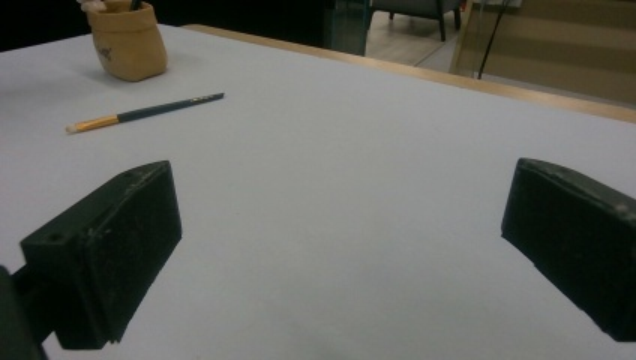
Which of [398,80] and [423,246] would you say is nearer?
[423,246]

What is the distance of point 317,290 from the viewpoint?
0.17 m

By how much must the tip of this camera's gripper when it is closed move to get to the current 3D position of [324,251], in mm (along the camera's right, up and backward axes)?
(-5, -36, -82)

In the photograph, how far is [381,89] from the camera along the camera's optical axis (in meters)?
0.39

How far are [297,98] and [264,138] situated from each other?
0.304 feet

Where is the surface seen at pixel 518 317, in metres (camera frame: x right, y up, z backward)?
(0.099, -0.068, -0.160)

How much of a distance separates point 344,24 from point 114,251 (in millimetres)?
1909

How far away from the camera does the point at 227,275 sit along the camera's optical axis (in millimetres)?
181

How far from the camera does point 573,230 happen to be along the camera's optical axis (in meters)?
0.07

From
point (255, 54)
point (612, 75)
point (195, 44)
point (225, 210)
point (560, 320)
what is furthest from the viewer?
point (612, 75)

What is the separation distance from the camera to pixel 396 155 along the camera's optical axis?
0.28m

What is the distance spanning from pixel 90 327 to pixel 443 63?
2.93 metres

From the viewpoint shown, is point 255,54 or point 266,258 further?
point 255,54

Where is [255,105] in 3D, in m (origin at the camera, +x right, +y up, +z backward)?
(-0.066, 0.079, -0.350)

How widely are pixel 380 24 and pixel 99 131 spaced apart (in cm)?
386.7

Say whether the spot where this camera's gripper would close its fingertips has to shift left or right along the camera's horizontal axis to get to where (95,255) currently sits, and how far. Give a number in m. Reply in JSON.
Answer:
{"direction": "left", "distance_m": 0.048}

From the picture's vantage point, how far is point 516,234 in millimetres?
84

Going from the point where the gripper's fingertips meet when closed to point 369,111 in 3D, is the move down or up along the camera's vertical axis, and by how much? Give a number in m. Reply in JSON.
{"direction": "up", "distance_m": 0.077}

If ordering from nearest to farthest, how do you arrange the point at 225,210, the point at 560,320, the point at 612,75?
the point at 560,320
the point at 225,210
the point at 612,75

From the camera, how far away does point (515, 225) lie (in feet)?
0.28

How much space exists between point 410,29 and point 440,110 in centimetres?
362.3

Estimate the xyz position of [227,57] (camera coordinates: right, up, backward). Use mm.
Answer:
(-132, 179, -476)

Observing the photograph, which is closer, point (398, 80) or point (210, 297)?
point (210, 297)

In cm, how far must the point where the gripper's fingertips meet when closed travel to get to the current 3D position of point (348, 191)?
12.6

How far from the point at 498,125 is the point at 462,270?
0.645ft

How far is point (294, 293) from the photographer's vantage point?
0.17 metres

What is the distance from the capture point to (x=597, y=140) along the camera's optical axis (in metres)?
0.29
